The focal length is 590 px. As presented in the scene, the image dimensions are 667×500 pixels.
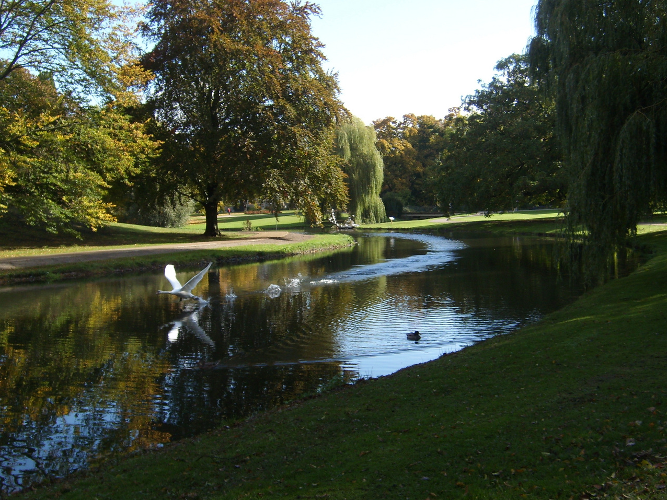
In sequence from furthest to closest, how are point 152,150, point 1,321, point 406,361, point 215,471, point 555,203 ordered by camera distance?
point 555,203
point 152,150
point 1,321
point 406,361
point 215,471

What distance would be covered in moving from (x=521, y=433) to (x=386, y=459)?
135 cm

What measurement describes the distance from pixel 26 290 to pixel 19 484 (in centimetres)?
1647

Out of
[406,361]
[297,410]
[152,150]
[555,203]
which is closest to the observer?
[297,410]

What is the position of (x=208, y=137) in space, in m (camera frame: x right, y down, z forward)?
(-7.53, -6.79, 35.70)

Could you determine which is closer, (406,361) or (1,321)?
(406,361)

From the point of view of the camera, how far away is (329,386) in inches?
352

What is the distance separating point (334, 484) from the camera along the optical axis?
4.99m

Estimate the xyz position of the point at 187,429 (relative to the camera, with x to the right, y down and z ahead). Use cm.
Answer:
(-194, 238, 785)

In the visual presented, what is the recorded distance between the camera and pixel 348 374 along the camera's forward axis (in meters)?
9.97

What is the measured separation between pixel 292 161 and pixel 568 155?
79.4ft

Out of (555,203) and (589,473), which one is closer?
(589,473)

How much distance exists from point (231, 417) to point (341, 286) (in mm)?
12433

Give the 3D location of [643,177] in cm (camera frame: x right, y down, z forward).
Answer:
(621, -145, 1176)

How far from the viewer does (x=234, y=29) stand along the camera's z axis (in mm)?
35523

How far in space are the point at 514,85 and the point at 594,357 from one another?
1627 inches

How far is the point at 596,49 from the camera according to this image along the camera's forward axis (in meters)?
14.4

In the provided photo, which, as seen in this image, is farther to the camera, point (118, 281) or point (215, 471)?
point (118, 281)

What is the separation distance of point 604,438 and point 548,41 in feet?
48.1

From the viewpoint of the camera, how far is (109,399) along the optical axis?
30.1 feet

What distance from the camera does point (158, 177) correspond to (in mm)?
37298

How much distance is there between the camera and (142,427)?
7.98 metres

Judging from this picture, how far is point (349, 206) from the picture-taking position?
60162mm
